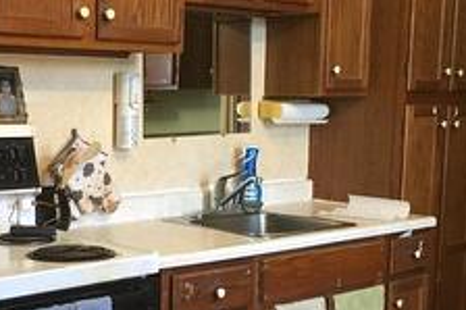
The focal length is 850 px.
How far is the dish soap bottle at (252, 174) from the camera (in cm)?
330.5
